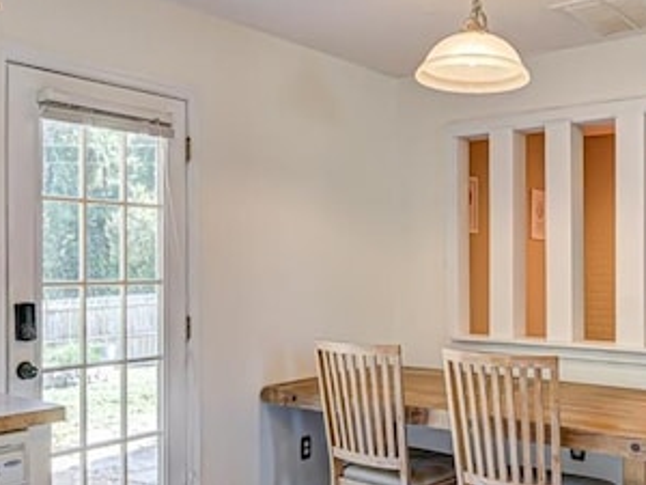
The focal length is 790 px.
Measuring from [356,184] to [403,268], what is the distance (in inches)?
24.5

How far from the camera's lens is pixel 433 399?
3262 millimetres

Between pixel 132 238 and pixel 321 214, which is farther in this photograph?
pixel 321 214

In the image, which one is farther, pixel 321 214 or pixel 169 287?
pixel 321 214

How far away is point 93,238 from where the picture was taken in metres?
3.08

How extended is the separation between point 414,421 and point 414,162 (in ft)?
6.30

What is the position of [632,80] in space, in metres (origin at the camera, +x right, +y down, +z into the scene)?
(1.49, -0.77, 3.78)

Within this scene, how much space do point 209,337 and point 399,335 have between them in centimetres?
145

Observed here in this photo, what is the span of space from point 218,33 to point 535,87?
1.65 metres

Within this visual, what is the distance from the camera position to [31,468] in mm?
2173

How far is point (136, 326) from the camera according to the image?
10.5 feet

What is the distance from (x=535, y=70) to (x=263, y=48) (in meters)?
1.41

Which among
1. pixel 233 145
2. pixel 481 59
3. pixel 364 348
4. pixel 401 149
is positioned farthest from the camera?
pixel 401 149

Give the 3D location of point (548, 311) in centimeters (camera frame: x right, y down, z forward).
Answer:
(117, 36, 403)

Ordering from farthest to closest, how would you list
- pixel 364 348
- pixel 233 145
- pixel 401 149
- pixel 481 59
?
pixel 401 149
pixel 233 145
pixel 364 348
pixel 481 59

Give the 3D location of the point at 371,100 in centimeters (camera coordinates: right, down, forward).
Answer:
(28, -79, 446)

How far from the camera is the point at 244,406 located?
11.9 ft

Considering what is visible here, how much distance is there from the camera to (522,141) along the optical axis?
427 centimetres

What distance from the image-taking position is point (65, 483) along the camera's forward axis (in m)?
2.93

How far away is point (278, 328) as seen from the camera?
3825 mm

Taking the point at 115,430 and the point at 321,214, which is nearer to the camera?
the point at 115,430

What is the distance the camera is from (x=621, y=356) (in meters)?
3.74

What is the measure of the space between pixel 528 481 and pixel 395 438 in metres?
0.58
